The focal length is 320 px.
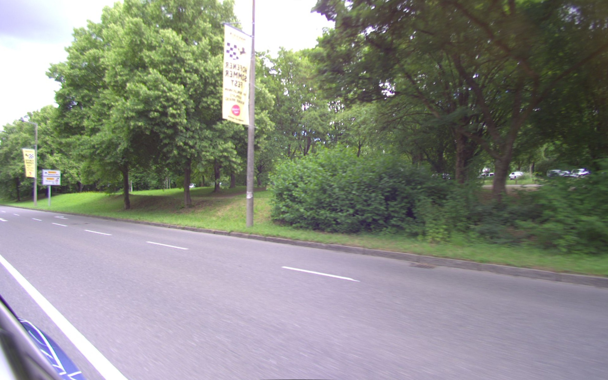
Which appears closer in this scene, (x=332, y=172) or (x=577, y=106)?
(x=332, y=172)

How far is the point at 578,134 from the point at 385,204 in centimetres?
891

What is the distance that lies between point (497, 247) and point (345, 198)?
443 cm

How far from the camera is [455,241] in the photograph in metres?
8.63

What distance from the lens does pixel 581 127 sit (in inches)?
553

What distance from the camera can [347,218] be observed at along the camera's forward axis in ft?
37.1

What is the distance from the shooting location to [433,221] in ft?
29.8

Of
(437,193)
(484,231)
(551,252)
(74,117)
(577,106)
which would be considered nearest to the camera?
(551,252)

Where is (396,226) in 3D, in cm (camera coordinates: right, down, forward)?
(326, 123, 1062)

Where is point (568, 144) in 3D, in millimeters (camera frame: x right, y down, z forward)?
(10841, -1731, 12712)

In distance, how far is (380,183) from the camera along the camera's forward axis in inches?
427

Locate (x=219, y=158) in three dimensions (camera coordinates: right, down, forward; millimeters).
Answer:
(-4604, -1726, 18245)

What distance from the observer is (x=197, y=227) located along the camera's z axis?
13.9m

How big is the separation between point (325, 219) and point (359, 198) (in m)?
1.73

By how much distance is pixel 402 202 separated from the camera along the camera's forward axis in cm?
1056

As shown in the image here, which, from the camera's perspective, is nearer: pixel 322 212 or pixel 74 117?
pixel 322 212

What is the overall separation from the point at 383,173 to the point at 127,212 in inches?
799

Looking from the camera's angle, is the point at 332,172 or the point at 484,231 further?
the point at 332,172

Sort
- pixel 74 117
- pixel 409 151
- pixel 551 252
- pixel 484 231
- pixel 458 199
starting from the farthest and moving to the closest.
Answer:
pixel 409 151 → pixel 74 117 → pixel 458 199 → pixel 484 231 → pixel 551 252

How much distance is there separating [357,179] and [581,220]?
604cm

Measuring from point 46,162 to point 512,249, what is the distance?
70.8m

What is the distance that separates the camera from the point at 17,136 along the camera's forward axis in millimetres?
56805

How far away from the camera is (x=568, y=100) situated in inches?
477
